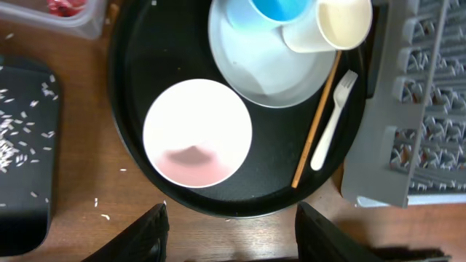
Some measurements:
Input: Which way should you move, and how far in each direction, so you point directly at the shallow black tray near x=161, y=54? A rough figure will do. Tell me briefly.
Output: Approximately 9 cm to the left and 3 cm up.
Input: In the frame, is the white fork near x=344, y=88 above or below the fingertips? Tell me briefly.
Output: In the frame, the white fork near x=344, y=88 is above the fingertips.
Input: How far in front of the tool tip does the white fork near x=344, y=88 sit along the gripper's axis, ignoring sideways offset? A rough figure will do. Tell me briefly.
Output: Around 29 cm forward.
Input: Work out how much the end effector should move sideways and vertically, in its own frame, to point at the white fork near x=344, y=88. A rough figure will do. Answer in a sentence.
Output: The gripper should go 17 cm to the right and 3 cm down.
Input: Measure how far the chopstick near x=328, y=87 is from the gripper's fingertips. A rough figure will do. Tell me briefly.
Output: I estimate 32 cm.
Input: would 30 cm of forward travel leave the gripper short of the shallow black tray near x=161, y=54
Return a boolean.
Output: False
